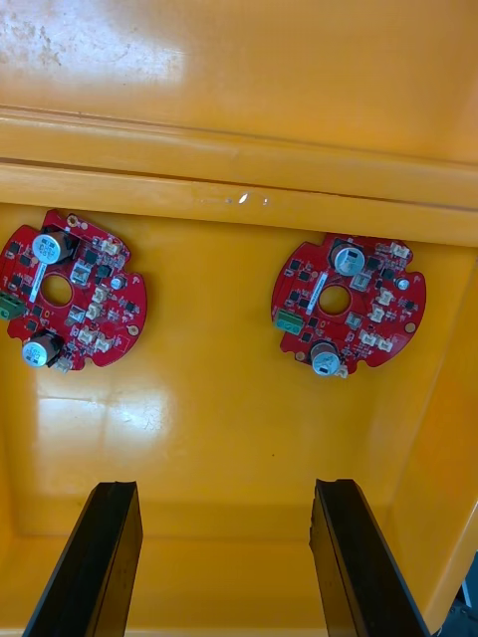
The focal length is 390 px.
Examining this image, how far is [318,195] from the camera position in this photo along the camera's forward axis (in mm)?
158

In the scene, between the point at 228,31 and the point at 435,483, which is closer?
the point at 228,31

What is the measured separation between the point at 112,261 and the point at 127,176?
7.3 cm

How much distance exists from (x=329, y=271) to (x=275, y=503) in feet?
0.640

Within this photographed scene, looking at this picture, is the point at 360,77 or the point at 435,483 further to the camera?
the point at 435,483

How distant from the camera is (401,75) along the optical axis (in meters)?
0.200

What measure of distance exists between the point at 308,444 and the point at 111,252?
0.195 meters

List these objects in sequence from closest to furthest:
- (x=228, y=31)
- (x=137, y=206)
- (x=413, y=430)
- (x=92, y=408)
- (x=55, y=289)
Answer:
(x=137, y=206) < (x=228, y=31) < (x=55, y=289) < (x=92, y=408) < (x=413, y=430)

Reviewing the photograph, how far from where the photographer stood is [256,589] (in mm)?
292

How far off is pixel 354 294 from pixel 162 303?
0.380 ft

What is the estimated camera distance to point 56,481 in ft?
0.961

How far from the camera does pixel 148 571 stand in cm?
29.7

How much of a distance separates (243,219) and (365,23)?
125 millimetres

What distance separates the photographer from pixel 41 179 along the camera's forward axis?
15.3 cm

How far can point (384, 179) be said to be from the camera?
0.515 ft

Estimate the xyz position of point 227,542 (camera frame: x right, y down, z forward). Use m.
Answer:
(-0.002, 0.193, 0.319)

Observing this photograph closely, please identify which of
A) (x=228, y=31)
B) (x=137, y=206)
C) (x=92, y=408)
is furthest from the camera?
(x=92, y=408)

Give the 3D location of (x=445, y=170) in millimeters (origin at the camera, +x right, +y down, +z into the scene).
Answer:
(87, -56, 157)

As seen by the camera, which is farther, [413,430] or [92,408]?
[413,430]

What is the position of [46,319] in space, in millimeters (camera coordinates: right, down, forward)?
(-109, 7, 232)

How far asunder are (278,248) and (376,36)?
11.7 centimetres

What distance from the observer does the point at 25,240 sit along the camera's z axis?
0.219 meters

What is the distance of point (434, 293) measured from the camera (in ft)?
0.809
